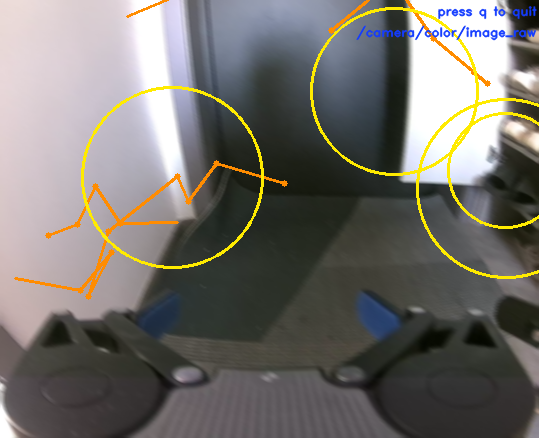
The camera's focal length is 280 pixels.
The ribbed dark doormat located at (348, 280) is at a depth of 0.704 m.
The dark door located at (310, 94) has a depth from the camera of 0.855 m.
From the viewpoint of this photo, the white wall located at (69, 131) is 0.385 m away.
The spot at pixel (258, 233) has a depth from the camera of 0.893 m.
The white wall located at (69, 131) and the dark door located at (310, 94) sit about 0.732 m from each other.
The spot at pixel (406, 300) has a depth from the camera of 0.622 m.
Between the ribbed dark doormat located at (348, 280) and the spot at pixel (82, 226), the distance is 0.643 m.
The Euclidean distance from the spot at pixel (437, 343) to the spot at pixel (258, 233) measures 0.821 m.
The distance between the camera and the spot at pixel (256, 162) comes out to 1.008 m.
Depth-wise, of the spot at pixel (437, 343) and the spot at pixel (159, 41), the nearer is the spot at pixel (437, 343).
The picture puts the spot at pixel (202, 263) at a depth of 0.792 m.
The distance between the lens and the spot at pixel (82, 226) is 0.436 m.
